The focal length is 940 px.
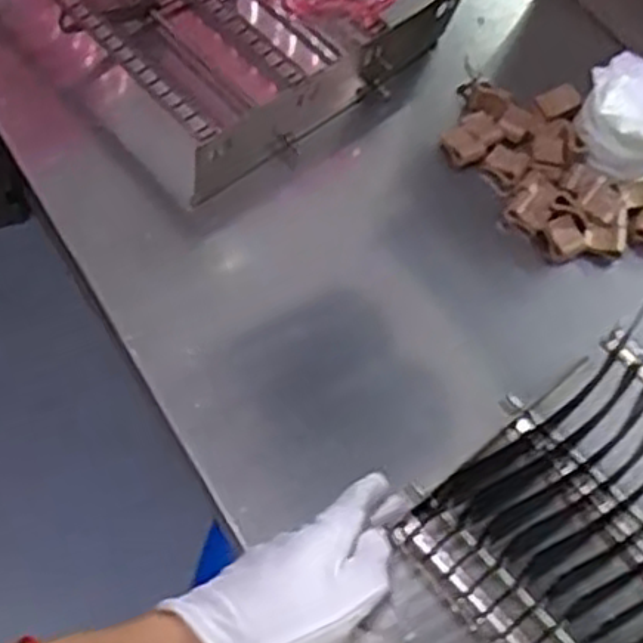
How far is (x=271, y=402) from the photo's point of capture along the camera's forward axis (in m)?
1.368

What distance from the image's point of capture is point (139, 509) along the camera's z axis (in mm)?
1466

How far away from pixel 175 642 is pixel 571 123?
18.28 inches

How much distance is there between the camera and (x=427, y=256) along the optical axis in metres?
1.199

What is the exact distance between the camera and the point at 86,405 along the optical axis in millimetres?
1487

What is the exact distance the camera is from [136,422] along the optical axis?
1470 millimetres

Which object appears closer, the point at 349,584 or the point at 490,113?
the point at 349,584

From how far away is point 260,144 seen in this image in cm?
62.9

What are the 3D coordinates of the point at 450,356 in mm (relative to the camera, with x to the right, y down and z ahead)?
(163, 46, 1253)

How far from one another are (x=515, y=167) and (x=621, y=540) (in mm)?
255

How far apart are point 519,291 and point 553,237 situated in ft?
1.789

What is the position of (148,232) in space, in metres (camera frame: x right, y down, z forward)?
(-0.255, -0.131, 1.364)

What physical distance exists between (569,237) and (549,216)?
1.9 centimetres

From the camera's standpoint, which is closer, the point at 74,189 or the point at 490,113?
the point at 490,113

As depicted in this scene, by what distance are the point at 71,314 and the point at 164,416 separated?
23.0 cm

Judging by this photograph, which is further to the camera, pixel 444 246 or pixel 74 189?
pixel 74 189

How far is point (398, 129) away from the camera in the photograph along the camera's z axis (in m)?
1.326

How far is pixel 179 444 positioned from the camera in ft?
4.776

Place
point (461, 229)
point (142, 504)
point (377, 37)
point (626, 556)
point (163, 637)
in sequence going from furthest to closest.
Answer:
point (142, 504)
point (461, 229)
point (377, 37)
point (626, 556)
point (163, 637)

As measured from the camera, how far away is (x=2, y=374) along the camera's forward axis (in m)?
1.480

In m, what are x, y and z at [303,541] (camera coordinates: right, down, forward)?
(-0.009, 0.104, 0.448)

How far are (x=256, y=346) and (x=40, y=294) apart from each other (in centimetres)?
39.2

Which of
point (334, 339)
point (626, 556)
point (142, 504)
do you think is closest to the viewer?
point (626, 556)
